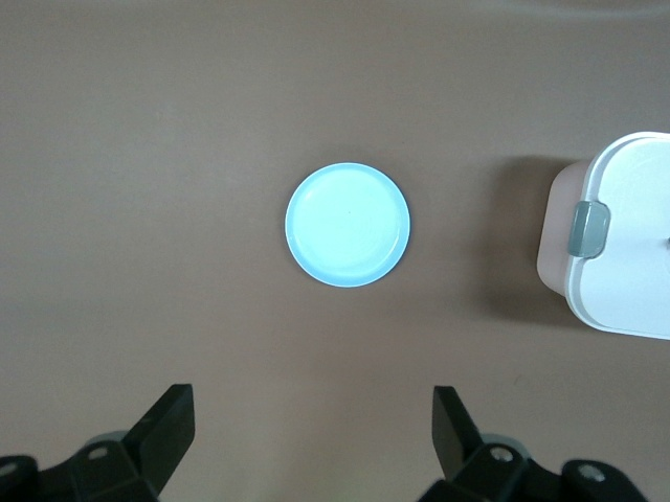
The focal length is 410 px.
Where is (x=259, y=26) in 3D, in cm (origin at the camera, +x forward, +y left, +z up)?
(58.5, 11.5, 33.3)

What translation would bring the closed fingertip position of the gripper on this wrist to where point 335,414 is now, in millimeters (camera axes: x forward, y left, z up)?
(503, -6, -201)

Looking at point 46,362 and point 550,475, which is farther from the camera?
point 46,362

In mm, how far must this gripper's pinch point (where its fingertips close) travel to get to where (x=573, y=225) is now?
437

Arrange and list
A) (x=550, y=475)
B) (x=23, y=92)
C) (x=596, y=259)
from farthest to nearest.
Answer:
(x=23, y=92) → (x=596, y=259) → (x=550, y=475)

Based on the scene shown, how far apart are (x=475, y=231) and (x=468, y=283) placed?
83mm

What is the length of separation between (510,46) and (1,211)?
0.809 metres

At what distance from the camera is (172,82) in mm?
596

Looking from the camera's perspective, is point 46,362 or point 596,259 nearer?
point 596,259

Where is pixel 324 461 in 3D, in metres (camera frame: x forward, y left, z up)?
(0.679, 0.024, -0.347)

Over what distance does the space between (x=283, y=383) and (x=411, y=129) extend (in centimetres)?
44.8

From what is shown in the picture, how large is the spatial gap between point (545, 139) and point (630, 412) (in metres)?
0.471

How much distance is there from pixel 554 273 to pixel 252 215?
44.4cm

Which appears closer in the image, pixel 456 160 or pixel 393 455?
pixel 456 160

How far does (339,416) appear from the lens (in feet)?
2.192

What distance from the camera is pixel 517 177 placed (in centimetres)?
61.4

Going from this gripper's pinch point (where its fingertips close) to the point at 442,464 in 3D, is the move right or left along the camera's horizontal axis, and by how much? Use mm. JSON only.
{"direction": "right", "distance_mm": 45}

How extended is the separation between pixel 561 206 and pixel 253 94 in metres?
0.466

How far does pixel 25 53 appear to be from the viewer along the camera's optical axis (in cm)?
59.1

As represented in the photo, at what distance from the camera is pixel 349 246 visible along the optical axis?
0.621 m

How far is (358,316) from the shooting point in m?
0.644

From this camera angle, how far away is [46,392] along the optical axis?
663 millimetres

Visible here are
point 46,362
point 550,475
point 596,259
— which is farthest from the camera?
point 46,362

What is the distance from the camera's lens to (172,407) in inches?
5.18

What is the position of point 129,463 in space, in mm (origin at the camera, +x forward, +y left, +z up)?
(100, 52, -52)

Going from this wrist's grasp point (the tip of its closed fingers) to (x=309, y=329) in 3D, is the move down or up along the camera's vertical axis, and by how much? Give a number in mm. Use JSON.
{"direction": "down", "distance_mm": 57}

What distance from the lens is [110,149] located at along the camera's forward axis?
60.9 cm
